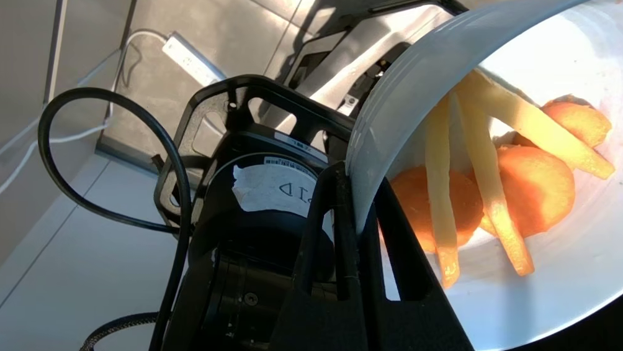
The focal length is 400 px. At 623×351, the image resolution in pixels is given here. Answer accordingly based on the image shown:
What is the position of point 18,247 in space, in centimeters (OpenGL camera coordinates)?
(-68.7, -17.0, -94.4)

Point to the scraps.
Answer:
(496, 186)

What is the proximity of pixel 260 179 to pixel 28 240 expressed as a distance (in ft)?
3.262

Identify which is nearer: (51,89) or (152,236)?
(51,89)

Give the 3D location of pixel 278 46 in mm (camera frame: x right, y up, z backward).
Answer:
(-90, 351, -1134)

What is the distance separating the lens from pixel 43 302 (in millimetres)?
886

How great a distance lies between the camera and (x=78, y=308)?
91.4 centimetres

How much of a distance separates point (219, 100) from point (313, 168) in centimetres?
8.2

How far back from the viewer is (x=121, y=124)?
1.327 metres

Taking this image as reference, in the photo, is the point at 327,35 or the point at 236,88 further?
the point at 327,35

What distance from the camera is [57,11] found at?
2.197ft

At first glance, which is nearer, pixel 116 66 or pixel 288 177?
pixel 288 177

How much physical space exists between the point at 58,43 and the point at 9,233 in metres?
0.435

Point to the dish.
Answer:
(569, 229)

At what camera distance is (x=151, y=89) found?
4.072ft

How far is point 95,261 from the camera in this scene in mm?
1018

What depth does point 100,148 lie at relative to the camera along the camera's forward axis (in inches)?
52.72

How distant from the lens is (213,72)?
3.812ft

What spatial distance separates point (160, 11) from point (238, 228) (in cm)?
106.6
